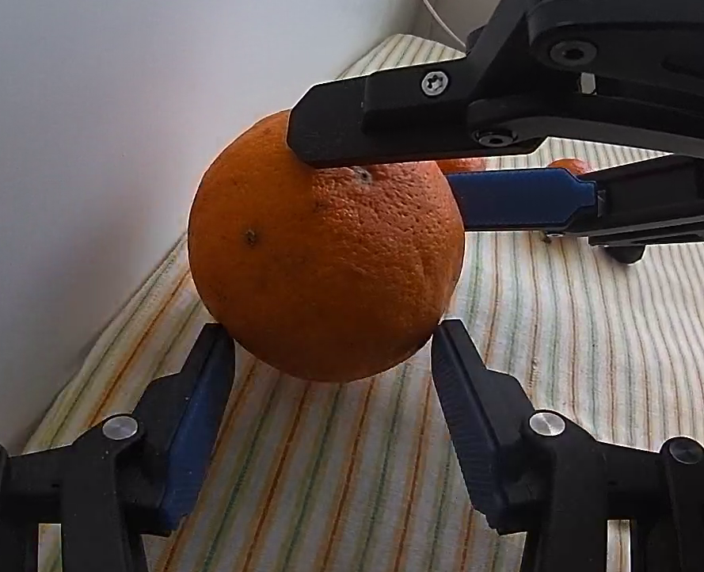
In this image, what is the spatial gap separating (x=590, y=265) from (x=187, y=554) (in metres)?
0.211

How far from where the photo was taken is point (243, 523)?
0.116 meters

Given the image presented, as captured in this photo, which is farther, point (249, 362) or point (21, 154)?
point (249, 362)

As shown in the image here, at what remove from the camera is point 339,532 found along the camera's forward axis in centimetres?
12.0

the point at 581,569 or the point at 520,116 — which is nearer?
the point at 581,569

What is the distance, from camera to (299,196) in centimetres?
10.4

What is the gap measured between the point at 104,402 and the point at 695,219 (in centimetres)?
18.0

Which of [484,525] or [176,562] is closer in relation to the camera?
[176,562]

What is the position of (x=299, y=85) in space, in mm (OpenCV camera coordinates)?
(-26, -99, 227)

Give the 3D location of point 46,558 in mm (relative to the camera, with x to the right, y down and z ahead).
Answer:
(-78, 77, 95)

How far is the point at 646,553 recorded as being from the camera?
2.42 inches

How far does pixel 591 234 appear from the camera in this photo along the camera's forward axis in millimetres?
141

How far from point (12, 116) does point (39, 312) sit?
0.182 ft

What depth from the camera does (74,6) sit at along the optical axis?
7.3 centimetres

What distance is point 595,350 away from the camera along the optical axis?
18.2 cm

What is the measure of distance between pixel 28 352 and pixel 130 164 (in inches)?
2.36

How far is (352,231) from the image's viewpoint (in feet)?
0.339

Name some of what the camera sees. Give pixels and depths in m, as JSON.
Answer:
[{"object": "orange", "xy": [325, 255], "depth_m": 0.103}, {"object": "striped cloth", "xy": [343, 552], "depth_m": 0.116}]
